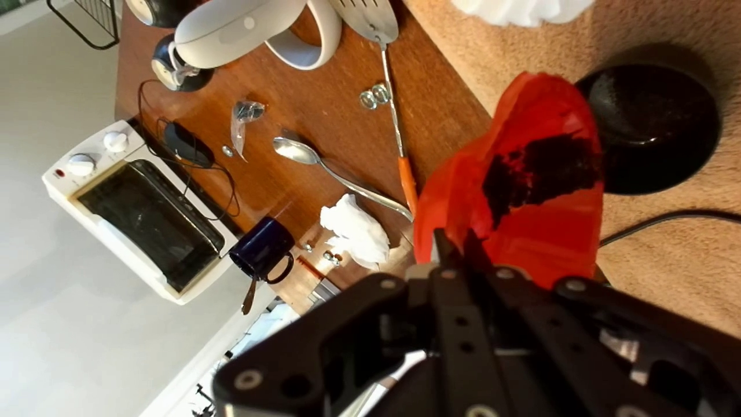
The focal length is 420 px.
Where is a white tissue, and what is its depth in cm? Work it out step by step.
Location: (361, 238)
Edge pixels: (330, 207), (379, 263)
Apparent span = √((379 - 330)² + (263 - 207)²) = 74 px
Actual span ≈ 10.7 cm
Depth = focal length · actual span / apparent span = 420 · 10.7 / 74 = 60.7 cm
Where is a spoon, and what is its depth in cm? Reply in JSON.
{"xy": [297, 151], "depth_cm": 54.7}
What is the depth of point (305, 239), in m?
0.80
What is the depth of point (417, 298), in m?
0.12
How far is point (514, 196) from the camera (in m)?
0.20
